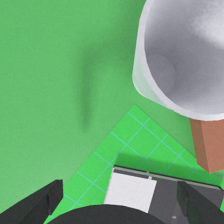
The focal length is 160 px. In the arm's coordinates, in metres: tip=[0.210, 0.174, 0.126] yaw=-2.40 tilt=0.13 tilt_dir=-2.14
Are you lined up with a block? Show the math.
Block: at (214, 144)
Going straight down, the gripper lands at: (118, 170)
Offset right in the image ≈ 0.103 m
Offset up in the image ≈ 0.033 m
Image right, in the arm's axes = (cos(yaw), sin(yaw)) = (cos(-2.40), sin(-2.40)) = (-0.737, -0.675)
Image up, in the arm's axes = (-sin(yaw), cos(yaw)) = (0.675, -0.737)
Move = offset right * image right + offset up * image up = 0.103 * (-0.737, -0.675) + 0.033 * (0.675, -0.737) = (-0.054, -0.094) m
New position = tip + move = (0.210, 0.174) + (-0.054, -0.094) = (0.156, 0.080) m
Distance to move = sqrt((-0.054)^2 + (-0.094)^2) = 0.108 m
Lined up (within 0.02 m)? 0.108 >= 0.02, so no
